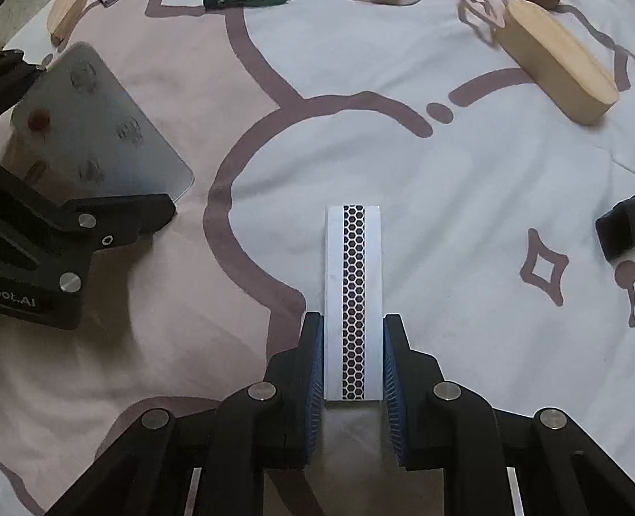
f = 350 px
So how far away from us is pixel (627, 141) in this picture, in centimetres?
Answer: 13.7 centimetres
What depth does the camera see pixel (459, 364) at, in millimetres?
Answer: 121 millimetres
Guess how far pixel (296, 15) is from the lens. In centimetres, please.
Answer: 16.5 centimetres
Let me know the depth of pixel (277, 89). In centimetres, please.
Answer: 15.2 centimetres
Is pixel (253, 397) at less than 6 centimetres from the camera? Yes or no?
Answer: No
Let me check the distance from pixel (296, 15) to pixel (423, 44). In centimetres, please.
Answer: 7.4 centimetres
